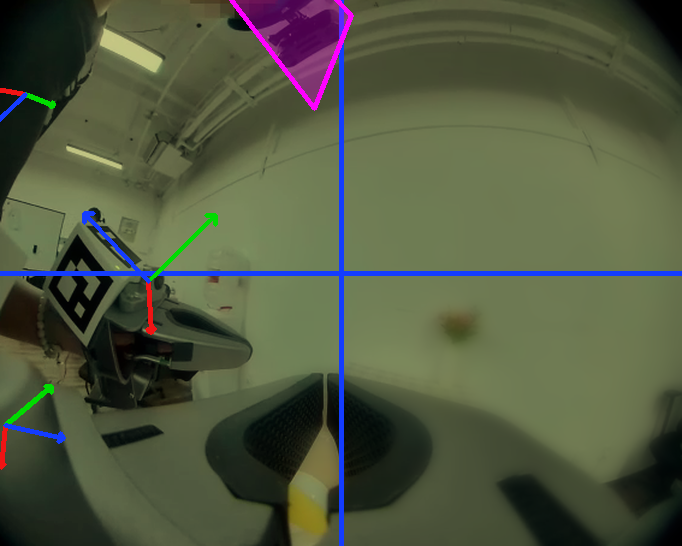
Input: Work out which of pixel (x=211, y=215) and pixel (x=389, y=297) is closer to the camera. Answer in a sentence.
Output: Pixel (x=389, y=297) is the nearer one.
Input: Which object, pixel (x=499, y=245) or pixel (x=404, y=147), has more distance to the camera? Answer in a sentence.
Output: The farther one is pixel (x=404, y=147).
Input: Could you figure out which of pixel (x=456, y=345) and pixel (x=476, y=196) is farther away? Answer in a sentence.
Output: Pixel (x=476, y=196) is the more distant one.
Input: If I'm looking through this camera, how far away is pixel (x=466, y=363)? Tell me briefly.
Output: Roughly 65.7 centimeters.
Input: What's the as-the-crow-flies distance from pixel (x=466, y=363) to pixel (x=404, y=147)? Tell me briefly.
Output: Looks like 116.8 centimeters.
